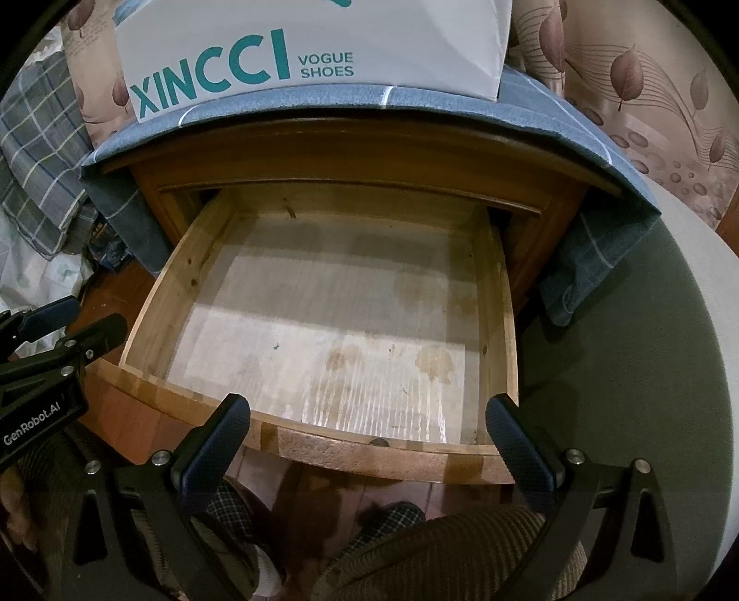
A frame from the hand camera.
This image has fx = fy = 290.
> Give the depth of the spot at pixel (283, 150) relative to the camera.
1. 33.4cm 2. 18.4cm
2
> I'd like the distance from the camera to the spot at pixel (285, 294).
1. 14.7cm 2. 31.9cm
2
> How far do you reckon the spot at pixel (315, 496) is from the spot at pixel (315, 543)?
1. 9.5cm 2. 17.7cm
1
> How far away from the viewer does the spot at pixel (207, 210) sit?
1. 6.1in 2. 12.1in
2
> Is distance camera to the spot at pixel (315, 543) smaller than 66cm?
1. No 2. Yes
2
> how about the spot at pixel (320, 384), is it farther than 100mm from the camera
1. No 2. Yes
2
